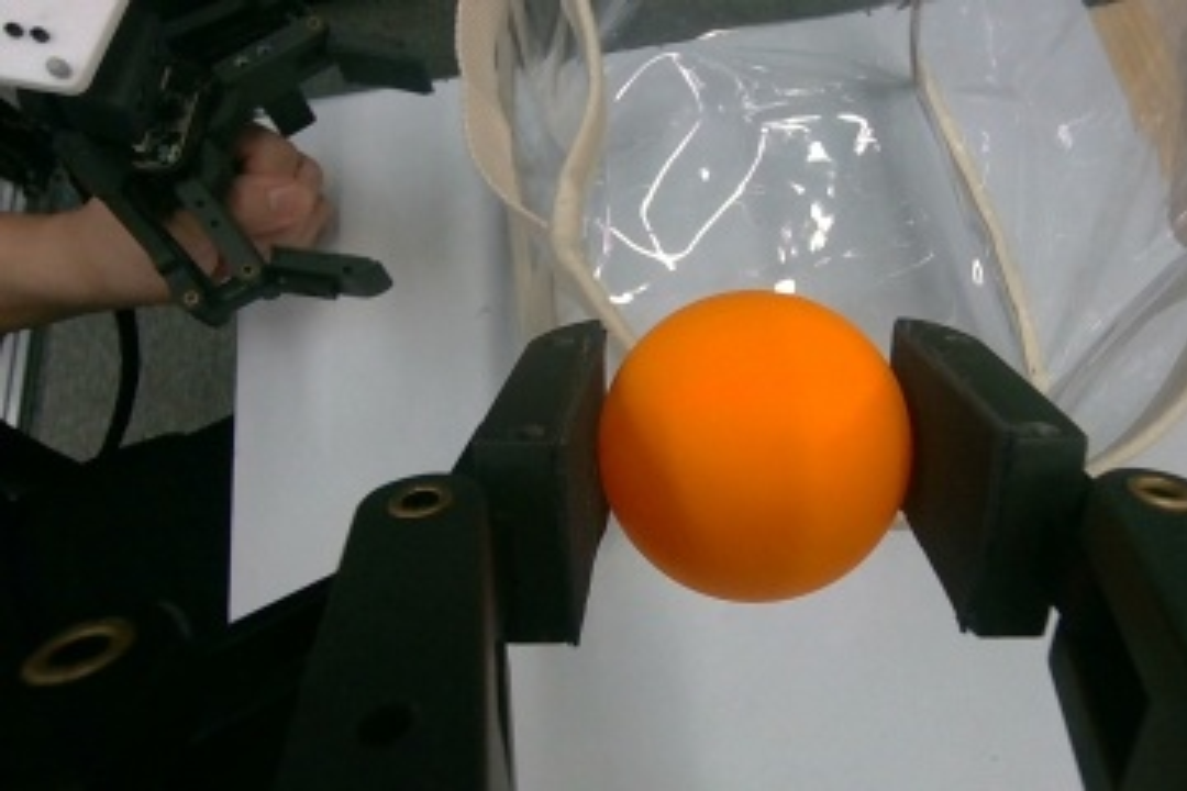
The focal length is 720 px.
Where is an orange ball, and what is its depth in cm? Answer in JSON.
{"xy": [753, 439], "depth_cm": 8.8}
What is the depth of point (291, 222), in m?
0.322
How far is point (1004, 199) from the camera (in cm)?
37.4
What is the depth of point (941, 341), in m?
0.100
